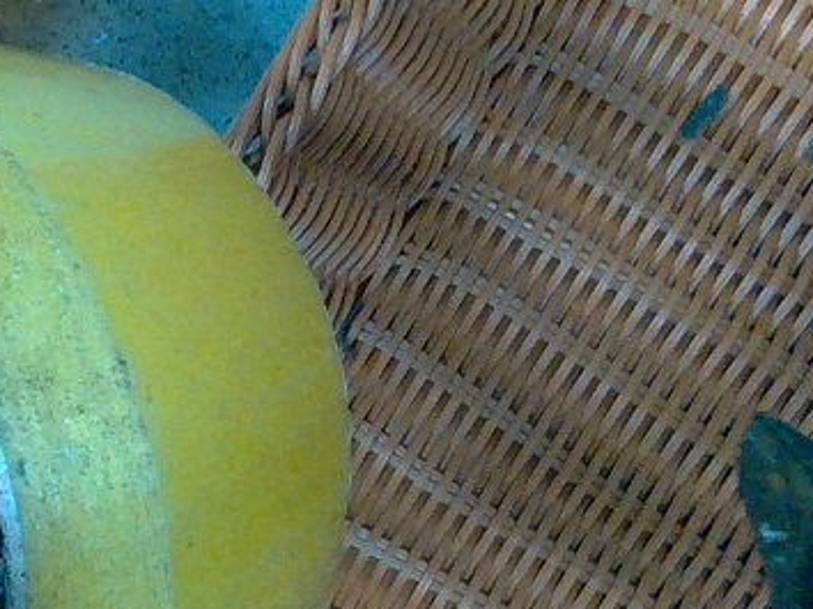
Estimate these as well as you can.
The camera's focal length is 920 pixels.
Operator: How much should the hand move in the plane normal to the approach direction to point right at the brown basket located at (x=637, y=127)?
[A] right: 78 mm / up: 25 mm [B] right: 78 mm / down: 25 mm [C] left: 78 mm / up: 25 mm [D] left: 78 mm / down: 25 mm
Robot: B
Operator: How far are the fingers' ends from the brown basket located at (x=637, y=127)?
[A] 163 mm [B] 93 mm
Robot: A
